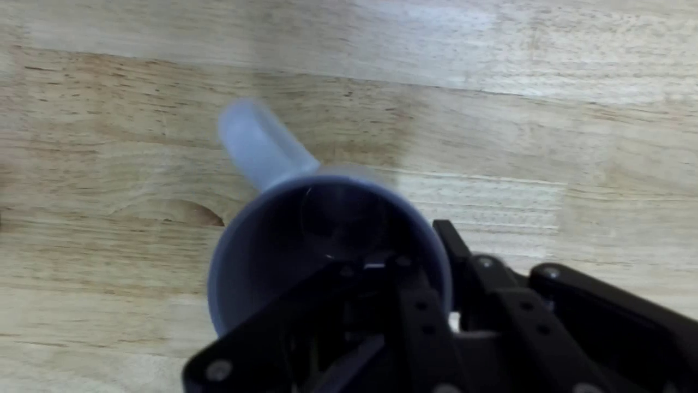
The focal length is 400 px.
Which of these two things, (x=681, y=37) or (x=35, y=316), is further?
(x=35, y=316)

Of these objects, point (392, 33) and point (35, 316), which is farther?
point (35, 316)

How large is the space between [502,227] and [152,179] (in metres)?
0.232

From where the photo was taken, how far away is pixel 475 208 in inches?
10.28

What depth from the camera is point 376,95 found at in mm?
247

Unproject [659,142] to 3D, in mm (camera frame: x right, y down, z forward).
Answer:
(192, -35, 249)

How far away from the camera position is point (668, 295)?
27.1cm

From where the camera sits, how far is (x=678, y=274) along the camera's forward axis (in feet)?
0.877

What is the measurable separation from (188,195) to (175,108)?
2.20 inches

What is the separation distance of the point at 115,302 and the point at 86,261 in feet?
0.112

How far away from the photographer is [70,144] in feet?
0.848

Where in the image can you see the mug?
(262, 145)

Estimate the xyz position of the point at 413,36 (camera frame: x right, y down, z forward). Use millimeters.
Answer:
(37, -97, 239)

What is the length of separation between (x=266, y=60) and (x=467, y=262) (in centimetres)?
17.9

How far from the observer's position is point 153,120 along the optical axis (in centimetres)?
25.4

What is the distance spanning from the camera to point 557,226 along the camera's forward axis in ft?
0.860

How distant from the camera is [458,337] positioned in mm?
96
